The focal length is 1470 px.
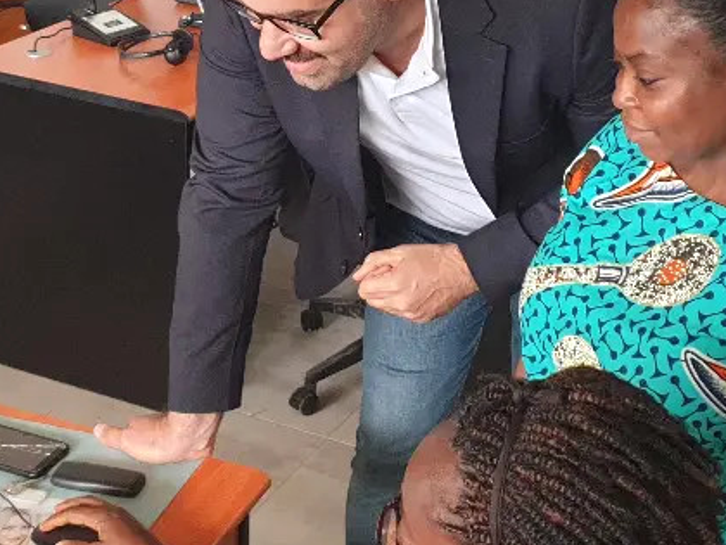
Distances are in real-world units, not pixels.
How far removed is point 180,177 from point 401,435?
1185mm

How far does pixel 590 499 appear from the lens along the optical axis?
46.0 inches

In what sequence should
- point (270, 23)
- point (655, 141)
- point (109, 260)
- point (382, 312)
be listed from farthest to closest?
point (109, 260) → point (382, 312) → point (270, 23) → point (655, 141)

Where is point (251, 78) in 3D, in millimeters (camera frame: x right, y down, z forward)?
(-158, -274, 2070)

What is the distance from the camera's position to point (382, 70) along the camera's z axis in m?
2.04

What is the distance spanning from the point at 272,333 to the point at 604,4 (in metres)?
2.01

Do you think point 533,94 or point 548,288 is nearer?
point 548,288

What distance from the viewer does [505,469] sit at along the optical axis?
3.96ft

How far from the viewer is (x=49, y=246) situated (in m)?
3.49

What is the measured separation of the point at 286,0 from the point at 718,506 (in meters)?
0.84

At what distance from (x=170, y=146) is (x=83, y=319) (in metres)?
0.55

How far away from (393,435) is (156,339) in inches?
51.9

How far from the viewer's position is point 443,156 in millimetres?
2134

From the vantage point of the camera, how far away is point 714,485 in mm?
1239

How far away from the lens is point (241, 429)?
3399 millimetres

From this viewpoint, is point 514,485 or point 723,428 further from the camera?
point 723,428

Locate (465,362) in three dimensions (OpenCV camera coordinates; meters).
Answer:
(0.16, 0.14, 2.28)

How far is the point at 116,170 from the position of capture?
3318 mm

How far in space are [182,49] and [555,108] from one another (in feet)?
5.07

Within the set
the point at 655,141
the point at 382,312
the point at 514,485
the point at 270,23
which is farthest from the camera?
the point at 382,312

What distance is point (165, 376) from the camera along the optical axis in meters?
3.48

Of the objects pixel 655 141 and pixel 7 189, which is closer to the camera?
pixel 655 141

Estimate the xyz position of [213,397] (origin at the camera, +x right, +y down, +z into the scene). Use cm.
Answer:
(-21, 17, 203)
